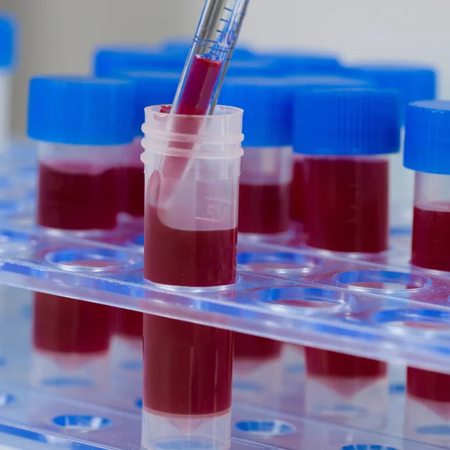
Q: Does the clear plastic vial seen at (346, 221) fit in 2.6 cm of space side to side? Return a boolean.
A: True
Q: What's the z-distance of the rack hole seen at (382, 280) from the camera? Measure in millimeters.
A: The estimated depth of the rack hole seen at (382, 280) from the camera is 231 mm.
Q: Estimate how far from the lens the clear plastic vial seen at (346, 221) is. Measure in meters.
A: From where the picture was taken, the clear plastic vial seen at (346, 221) is about 0.242 m away.
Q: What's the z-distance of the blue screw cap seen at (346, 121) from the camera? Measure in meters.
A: The blue screw cap seen at (346, 121) sits 0.238 m from the camera.
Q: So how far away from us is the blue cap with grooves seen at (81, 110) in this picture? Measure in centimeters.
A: The blue cap with grooves seen at (81, 110) is at a depth of 24.7 cm.
